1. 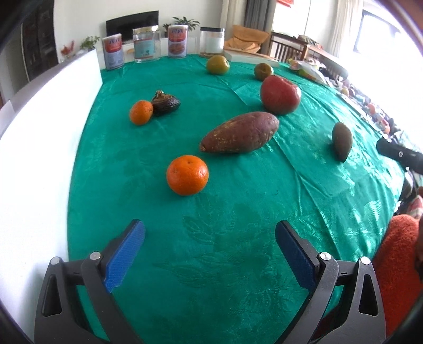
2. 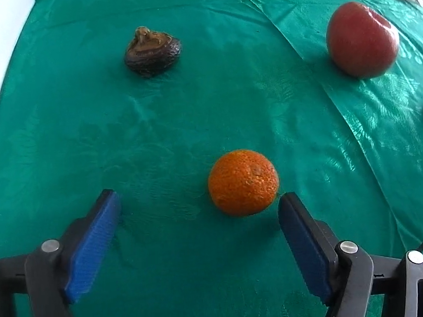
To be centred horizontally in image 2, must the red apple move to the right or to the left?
left
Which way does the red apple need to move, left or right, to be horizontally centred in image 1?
left
